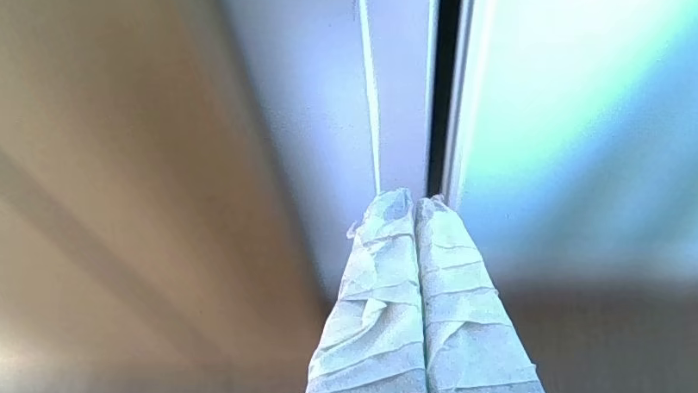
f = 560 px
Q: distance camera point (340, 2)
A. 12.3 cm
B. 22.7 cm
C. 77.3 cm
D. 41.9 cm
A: D. 41.9 cm
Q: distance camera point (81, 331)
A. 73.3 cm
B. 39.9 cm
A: A. 73.3 cm
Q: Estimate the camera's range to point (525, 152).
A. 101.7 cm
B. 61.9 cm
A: B. 61.9 cm
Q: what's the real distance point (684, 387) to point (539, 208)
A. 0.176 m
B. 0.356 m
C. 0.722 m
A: B. 0.356 m
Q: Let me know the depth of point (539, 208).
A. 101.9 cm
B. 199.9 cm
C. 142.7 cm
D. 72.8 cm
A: D. 72.8 cm
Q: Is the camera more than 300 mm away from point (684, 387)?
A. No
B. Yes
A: B. Yes
